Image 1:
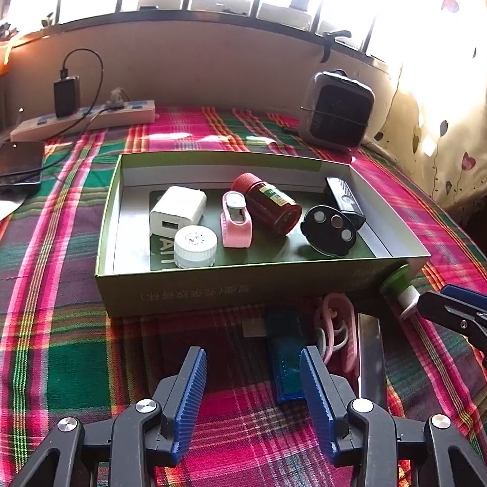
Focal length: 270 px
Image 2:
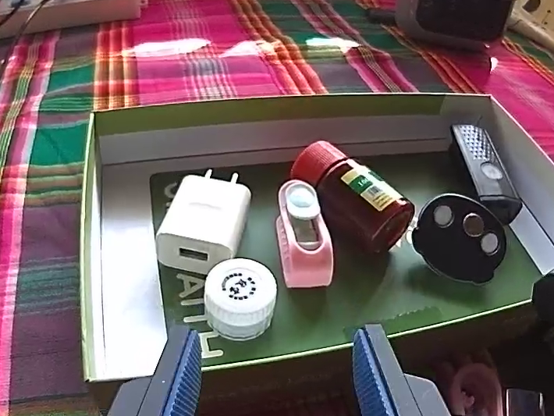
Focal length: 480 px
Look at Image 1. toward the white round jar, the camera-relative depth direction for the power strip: closer
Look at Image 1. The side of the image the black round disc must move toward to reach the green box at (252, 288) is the left.
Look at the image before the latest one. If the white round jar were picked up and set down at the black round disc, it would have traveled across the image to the right.
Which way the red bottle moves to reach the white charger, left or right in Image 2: left.
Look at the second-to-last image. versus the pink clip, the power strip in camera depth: farther
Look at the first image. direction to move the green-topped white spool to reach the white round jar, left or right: left
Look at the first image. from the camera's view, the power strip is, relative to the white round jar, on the left.
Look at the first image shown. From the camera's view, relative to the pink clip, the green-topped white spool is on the right.
